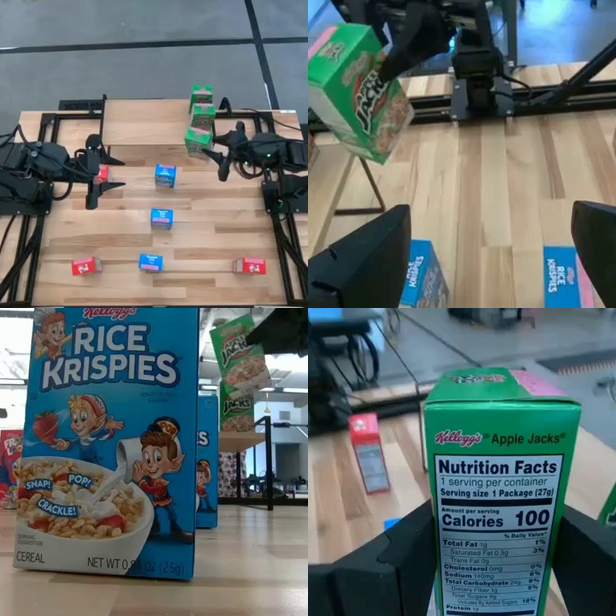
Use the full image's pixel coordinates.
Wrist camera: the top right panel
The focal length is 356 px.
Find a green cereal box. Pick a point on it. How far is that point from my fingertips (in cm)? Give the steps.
Where the fingertips would meet: pixel (489, 220), depth ≈ 11.0 cm
Green cereal box: pixel (350, 88), depth ≈ 29.5 cm
Ahead = object depth − fingertip depth = 29.5 − 11.0 = 18.5 cm
Right of the fingertips ≈ -9.9 cm
Down from the fingertips ≈ -7.7 cm
Straight-line distance = √(ahead² + right² + down²) = √(18.5² + (-9.9)² + (-7.7)²) = 22.4 cm
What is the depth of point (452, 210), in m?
0.56
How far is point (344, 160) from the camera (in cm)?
45.7
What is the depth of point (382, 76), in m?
0.33
